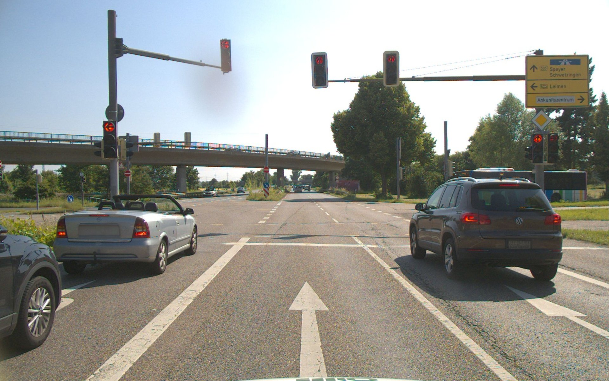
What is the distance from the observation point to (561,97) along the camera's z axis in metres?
20.5

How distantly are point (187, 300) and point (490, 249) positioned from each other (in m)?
4.58

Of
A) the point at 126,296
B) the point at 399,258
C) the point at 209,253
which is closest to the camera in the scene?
the point at 126,296

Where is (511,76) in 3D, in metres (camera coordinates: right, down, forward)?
(8.14, -4.27, 20.66)

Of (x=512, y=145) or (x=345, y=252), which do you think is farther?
(x=512, y=145)

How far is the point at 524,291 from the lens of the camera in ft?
25.1

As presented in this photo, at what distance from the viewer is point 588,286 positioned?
8151 mm

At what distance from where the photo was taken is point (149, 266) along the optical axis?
8743 millimetres

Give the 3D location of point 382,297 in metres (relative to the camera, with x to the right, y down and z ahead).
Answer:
(1.00, 1.45, 7.03)

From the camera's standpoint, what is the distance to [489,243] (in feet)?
26.4

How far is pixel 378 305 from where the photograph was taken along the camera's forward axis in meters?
6.70

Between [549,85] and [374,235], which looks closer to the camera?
[374,235]

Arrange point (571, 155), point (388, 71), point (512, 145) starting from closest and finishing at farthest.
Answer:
1. point (388, 71)
2. point (512, 145)
3. point (571, 155)

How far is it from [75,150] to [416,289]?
63745 millimetres

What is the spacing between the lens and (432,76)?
20.8 metres

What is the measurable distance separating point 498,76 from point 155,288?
56.1 ft

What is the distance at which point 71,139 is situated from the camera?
201 feet

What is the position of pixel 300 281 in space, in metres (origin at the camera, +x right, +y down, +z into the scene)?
(-0.15, 1.42, 8.13)

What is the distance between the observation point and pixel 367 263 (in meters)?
10.2

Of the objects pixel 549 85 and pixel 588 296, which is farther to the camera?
pixel 549 85

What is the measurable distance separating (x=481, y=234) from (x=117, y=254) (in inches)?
229

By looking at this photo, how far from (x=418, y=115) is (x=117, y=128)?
1943 inches

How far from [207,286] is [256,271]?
1556 mm
